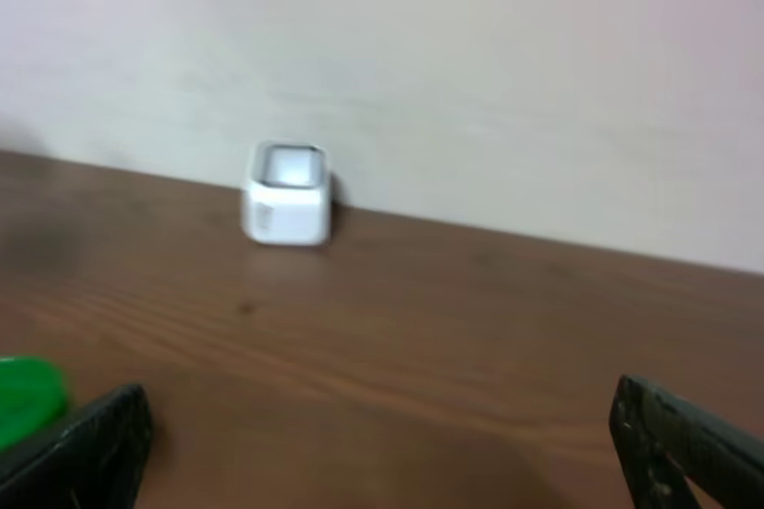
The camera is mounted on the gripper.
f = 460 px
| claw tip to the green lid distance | 20.6 centimeters |
